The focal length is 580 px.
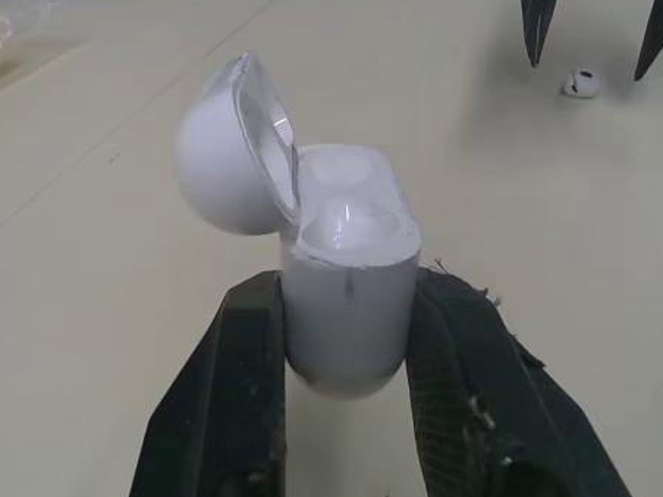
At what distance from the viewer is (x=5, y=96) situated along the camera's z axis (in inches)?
16.48

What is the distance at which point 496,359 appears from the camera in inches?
2.74

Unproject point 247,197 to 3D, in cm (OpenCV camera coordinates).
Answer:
(-1.1, -0.7, 7.7)

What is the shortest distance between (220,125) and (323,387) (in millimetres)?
43

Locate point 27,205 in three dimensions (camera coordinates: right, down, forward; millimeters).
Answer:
(-162, -22, 292)

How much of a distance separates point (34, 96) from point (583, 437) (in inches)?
17.84

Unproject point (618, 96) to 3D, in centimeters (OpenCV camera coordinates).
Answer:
(15.0, -8.0, 30.4)

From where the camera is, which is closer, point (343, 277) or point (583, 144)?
point (343, 277)

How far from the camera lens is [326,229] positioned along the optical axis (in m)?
0.080

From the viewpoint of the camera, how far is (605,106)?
0.298 meters

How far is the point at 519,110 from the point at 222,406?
28.1 centimetres

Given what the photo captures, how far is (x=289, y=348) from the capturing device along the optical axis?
88mm

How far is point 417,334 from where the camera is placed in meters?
0.085

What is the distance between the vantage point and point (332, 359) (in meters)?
0.085

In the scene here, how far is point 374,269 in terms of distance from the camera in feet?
0.253

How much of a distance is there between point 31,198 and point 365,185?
10.52 inches

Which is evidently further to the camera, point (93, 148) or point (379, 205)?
point (93, 148)

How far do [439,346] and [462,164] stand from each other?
209 millimetres

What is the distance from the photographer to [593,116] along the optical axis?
0.960 ft

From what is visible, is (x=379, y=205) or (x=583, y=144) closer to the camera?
(x=379, y=205)

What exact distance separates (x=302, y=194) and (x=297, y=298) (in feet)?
0.050
